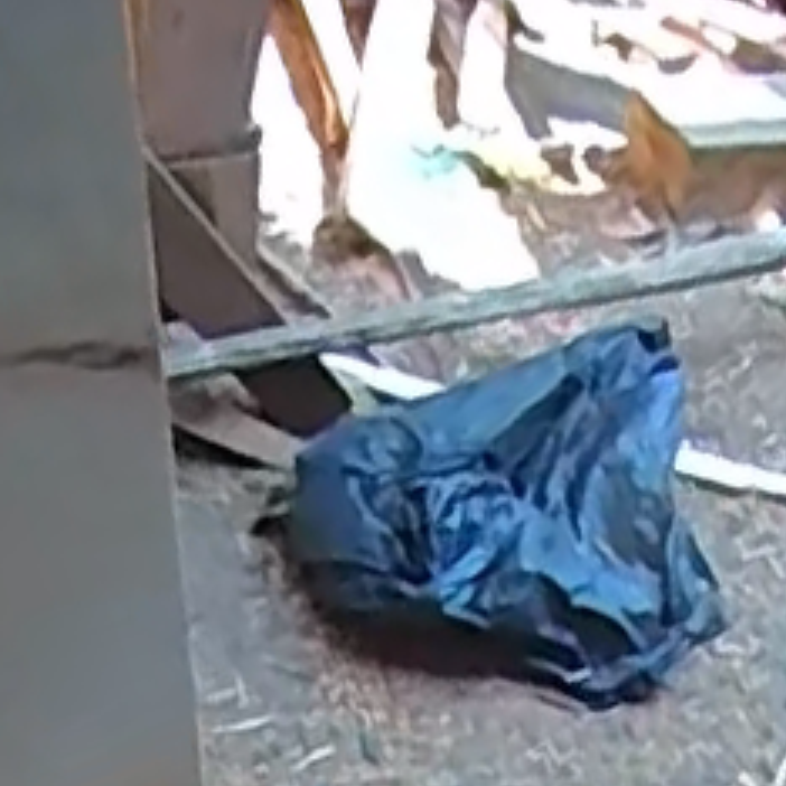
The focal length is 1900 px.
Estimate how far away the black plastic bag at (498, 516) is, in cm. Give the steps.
Endpoints: (275, 525), (692, 528)
Actual size: about 22.0 cm
Size in pixels = sqrt((692 - 275)^2 + (528 - 525)^2) = 417 px
Distance = focal length * actual size / size in pixels = 1900 * 22.0 / 417 = 100.2 cm
